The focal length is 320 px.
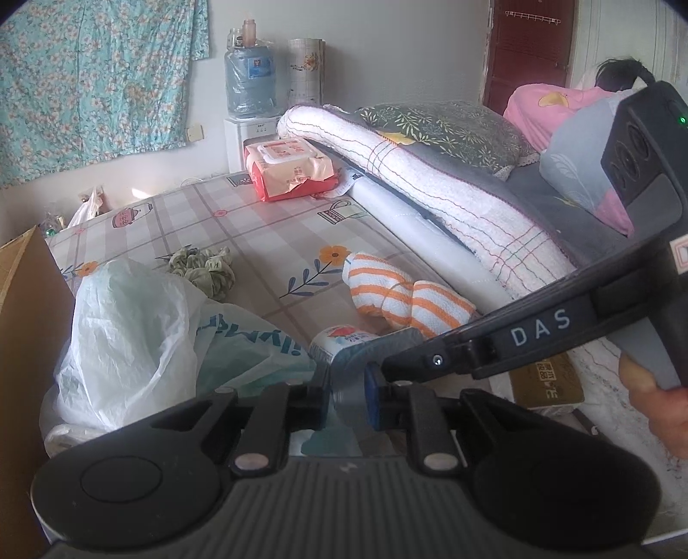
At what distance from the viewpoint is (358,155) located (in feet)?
1.393

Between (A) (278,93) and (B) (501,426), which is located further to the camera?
(A) (278,93)

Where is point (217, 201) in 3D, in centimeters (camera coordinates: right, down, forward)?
(-19.7, -13.8, 44.3)

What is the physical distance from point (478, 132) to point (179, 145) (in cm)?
151.5

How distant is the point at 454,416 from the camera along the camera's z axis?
88mm

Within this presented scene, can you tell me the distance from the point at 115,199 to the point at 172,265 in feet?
5.298

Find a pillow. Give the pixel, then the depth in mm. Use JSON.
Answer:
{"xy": [451, 133], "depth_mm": 453}

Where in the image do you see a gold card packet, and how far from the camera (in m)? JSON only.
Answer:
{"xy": [546, 383], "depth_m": 0.193}

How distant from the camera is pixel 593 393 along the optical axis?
19.4 centimetres

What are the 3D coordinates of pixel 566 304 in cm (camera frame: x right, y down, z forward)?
(7.5, 0.4, 9.1)

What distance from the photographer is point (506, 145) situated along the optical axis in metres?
0.547

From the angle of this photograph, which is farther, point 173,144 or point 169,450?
point 173,144

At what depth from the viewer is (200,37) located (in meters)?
1.089

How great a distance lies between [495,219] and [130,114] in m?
1.703

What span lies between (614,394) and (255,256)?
37.2 centimetres

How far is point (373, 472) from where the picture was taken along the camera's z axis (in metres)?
0.057

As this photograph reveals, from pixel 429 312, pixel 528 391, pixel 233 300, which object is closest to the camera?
pixel 528 391

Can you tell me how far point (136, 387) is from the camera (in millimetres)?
112

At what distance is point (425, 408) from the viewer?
8.5 centimetres
